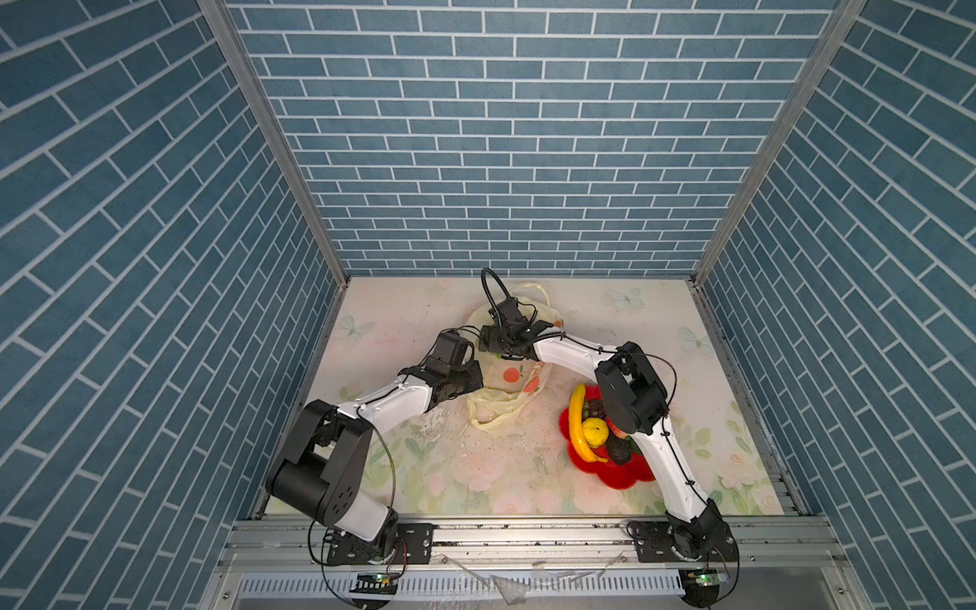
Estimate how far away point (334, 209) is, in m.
1.070
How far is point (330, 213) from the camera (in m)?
1.080
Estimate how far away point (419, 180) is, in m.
1.001
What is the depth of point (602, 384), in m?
0.595
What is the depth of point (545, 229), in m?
1.121
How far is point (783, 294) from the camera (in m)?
0.895
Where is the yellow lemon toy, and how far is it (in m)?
(596, 431), 0.844 m
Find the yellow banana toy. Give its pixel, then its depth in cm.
(576, 405), 87.2 cm
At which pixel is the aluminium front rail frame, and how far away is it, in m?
(473, 566), 0.732 m
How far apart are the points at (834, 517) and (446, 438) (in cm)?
83.1
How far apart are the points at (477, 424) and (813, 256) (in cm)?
82.8
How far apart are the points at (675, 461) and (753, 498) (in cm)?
34.9
